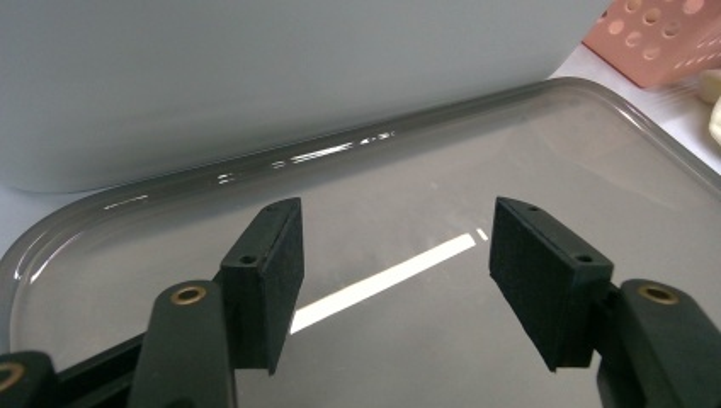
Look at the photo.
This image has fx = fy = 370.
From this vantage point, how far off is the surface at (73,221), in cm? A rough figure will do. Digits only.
12

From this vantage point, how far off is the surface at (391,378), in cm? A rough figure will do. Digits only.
11

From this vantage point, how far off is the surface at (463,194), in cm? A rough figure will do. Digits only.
16

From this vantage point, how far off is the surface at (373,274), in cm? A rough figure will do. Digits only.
13

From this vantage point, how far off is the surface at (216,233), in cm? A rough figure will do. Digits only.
13

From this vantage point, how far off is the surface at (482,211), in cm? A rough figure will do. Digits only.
16

